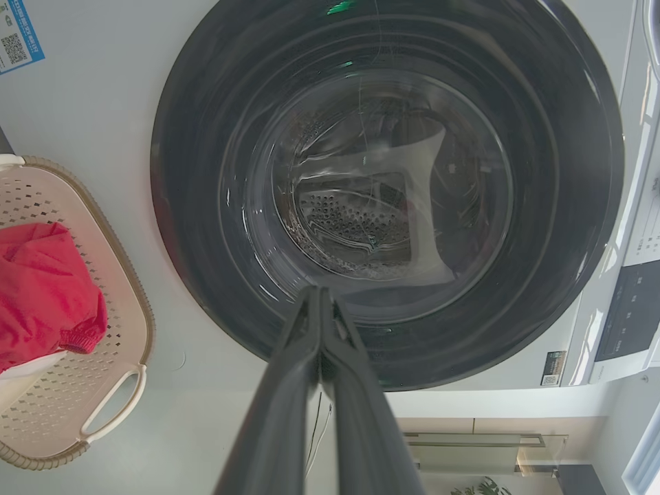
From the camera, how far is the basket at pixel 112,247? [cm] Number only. 39.7
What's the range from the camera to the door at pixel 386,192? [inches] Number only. 15.5
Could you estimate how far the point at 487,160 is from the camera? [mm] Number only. 349
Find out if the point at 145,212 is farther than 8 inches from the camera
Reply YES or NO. YES
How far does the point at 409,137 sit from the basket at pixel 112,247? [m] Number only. 0.368
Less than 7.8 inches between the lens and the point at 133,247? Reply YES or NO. NO
